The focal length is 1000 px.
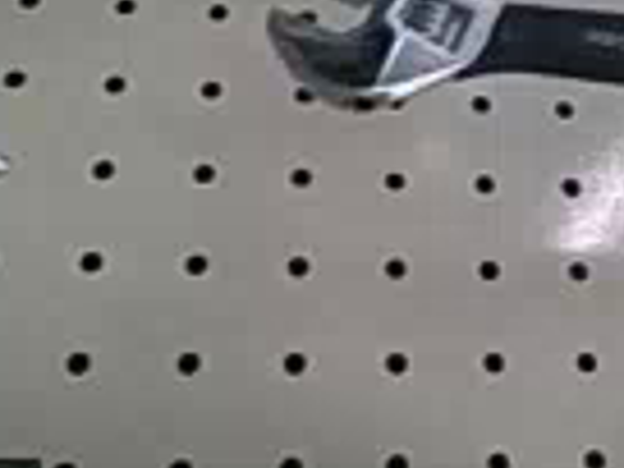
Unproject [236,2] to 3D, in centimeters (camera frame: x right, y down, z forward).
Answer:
(-2.4, -7.7, 33.3)

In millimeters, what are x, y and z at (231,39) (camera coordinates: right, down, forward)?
(-25, -63, 328)

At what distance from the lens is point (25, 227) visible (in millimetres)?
302

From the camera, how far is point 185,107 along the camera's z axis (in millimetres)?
319

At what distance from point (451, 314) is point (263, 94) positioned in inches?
3.63

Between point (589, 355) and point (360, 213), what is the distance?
82mm

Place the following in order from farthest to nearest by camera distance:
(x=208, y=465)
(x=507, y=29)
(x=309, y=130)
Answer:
(x=309, y=130) > (x=208, y=465) > (x=507, y=29)

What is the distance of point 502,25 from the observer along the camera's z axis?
0.228 m

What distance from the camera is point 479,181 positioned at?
0.315 m

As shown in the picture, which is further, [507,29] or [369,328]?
[369,328]

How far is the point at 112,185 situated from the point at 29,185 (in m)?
0.022

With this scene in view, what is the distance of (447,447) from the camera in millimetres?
284

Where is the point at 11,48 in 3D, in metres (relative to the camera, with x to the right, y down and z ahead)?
(-0.090, -0.058, 0.323)

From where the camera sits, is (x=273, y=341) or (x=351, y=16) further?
(x=351, y=16)

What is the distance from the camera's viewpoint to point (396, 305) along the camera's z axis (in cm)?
29.9

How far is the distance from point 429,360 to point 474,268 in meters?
0.032

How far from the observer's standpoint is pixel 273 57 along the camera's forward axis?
0.326 m

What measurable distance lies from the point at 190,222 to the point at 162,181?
0.62 inches

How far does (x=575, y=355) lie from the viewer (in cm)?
29.5

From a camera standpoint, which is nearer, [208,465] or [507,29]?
[507,29]

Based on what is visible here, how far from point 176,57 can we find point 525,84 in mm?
114

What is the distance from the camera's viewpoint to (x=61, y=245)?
0.301 meters

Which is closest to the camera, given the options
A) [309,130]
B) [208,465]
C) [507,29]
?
[507,29]
